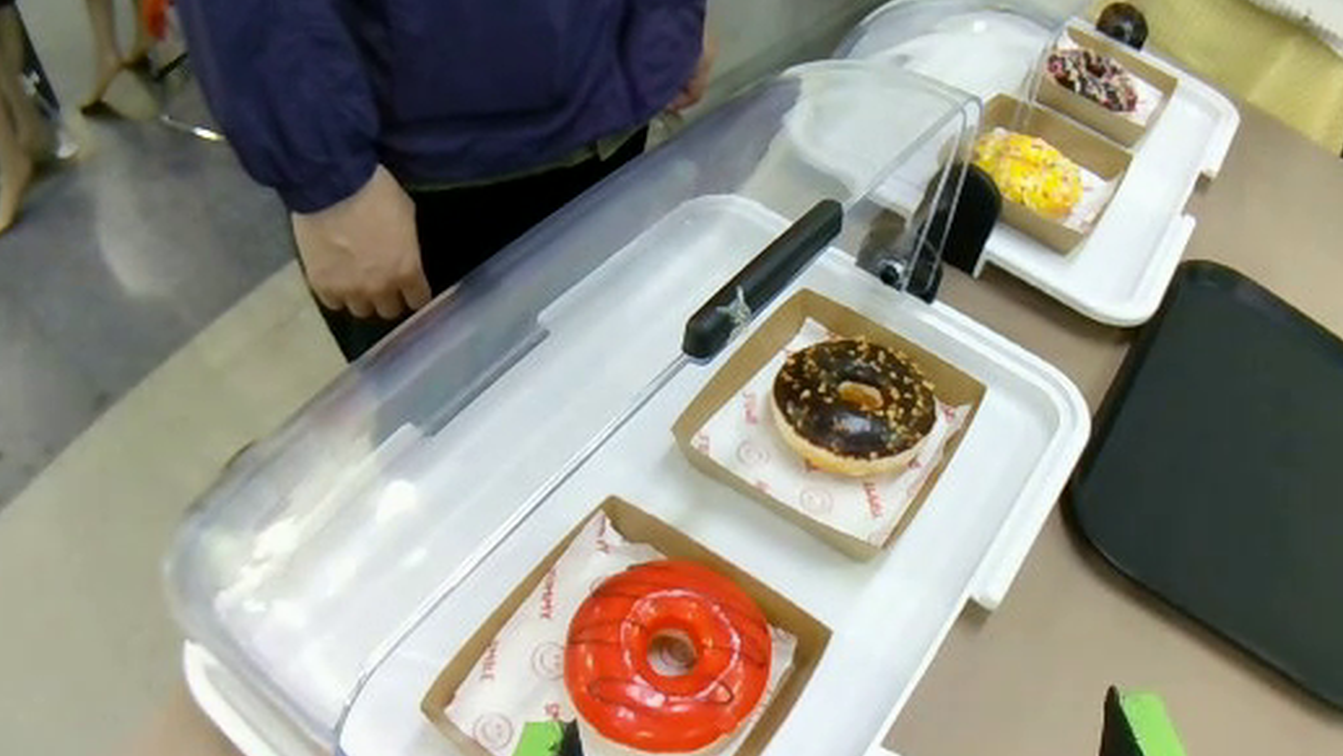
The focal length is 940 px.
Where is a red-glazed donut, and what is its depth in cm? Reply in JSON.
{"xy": [642, 705], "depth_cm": 39.2}
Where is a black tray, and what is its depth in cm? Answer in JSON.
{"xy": [1253, 476], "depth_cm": 58.5}
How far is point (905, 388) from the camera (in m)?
0.543
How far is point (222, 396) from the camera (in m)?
1.579
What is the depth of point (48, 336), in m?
1.595
